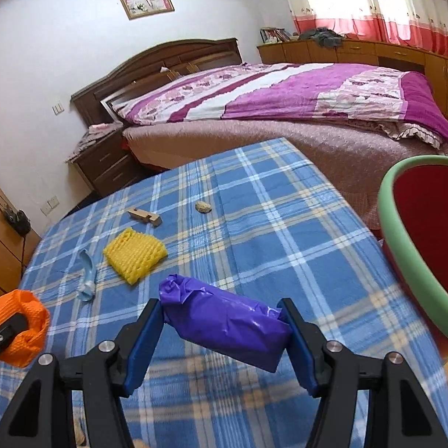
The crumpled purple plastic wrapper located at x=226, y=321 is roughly 3 cm across.
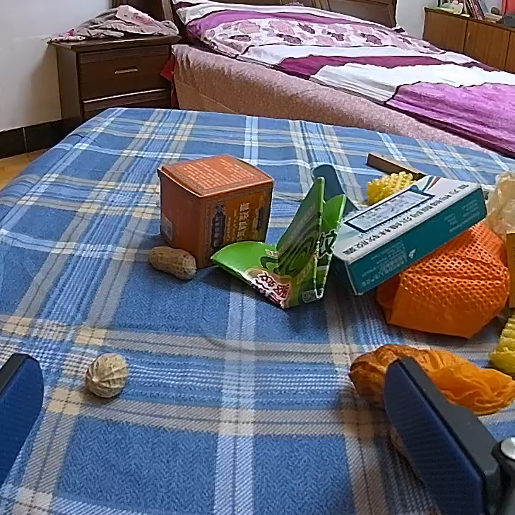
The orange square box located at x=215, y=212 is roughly 6 cm across.
